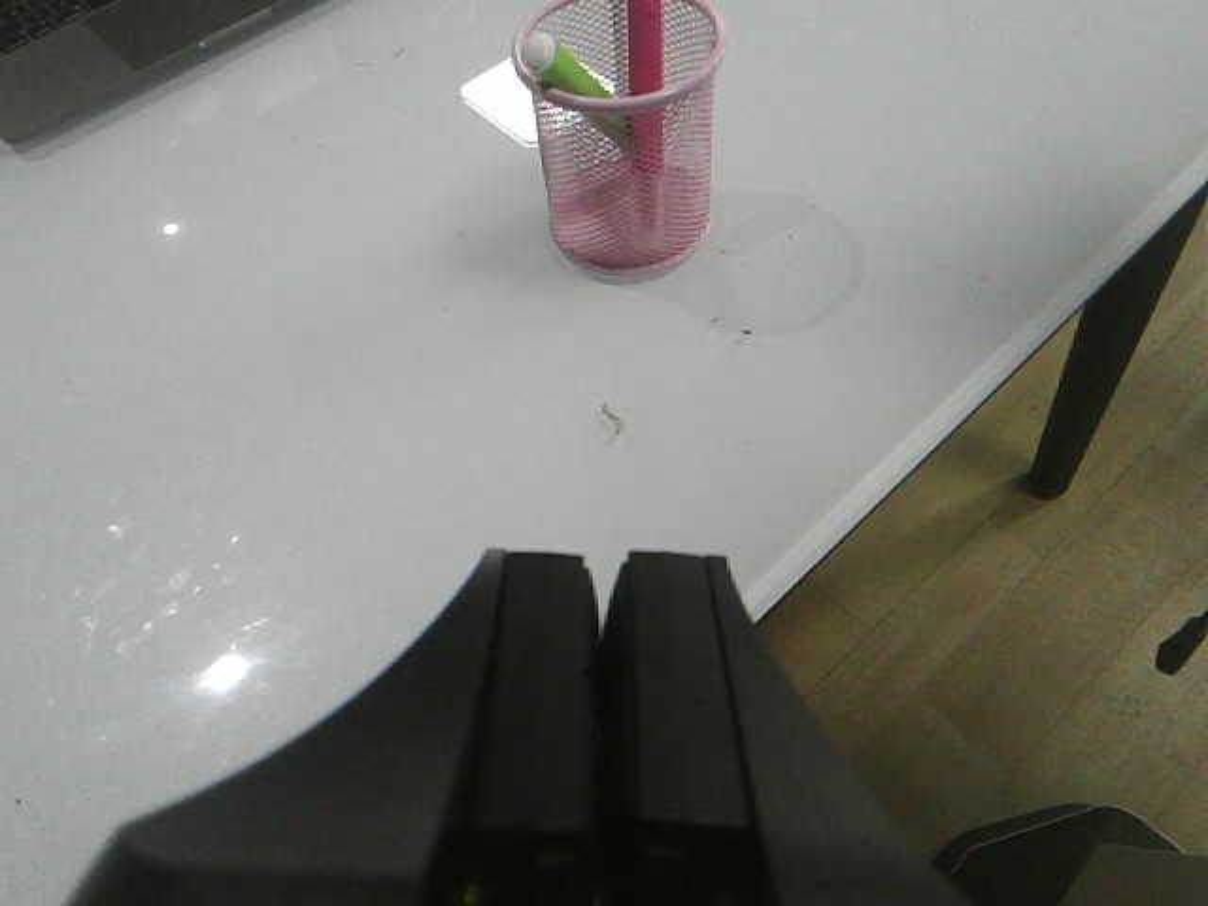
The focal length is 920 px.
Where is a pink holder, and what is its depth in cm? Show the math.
Location: (627, 159)
Edges: (538, 136), (710, 136)
Span in the image = 710 - 538 = 172 px
True span ≈ 7.5 cm
Distance = focal length * true span / span in the image = 920 * 7.5 / 172 = 40.1 cm
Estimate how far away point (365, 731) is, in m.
0.08
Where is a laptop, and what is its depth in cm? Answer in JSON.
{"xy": [72, 55], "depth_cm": 57.9}
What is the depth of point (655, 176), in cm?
40.0
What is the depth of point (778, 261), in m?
0.44
